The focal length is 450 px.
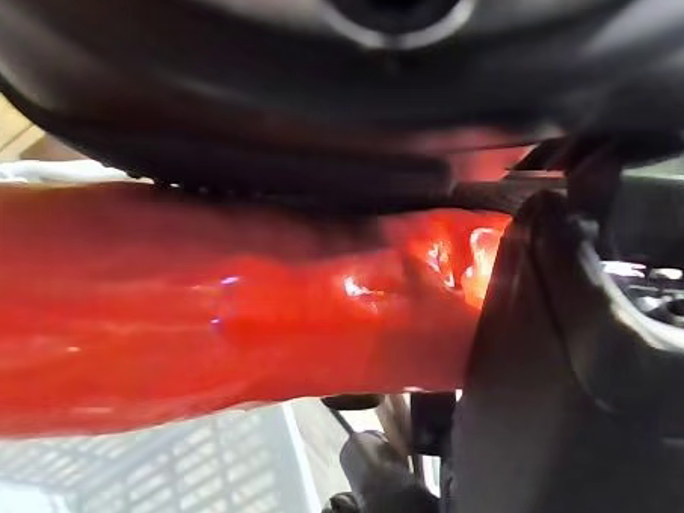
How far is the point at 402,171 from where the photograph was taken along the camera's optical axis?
6.2 cm

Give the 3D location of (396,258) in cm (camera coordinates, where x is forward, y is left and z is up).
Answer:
(7.7, -0.9, 0.0)

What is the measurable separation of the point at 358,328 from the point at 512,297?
26 mm

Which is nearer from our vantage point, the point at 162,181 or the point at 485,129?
the point at 485,129

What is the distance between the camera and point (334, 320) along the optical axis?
0.236ft

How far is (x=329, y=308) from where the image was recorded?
7.2cm

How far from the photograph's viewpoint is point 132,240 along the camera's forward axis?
6.9cm

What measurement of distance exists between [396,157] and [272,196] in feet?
0.086

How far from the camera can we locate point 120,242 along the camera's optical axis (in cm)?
6.8

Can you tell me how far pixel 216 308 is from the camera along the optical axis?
6.8 centimetres

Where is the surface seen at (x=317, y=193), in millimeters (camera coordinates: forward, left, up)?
(74, 4, 10)

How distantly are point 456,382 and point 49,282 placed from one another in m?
0.064

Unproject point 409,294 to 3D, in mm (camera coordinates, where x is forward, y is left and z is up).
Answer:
(75, -12, -7)

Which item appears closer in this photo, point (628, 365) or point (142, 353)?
point (628, 365)

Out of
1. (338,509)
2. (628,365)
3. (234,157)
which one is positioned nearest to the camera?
(628,365)

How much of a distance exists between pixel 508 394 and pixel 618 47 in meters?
0.042

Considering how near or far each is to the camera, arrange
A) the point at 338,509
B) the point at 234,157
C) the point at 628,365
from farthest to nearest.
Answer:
the point at 338,509 → the point at 234,157 → the point at 628,365

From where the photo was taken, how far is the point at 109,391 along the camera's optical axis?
0.219 ft

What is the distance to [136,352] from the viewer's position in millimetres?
66

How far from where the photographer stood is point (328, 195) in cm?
7.5

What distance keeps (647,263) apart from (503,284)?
0.018 m

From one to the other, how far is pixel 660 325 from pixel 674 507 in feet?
0.077
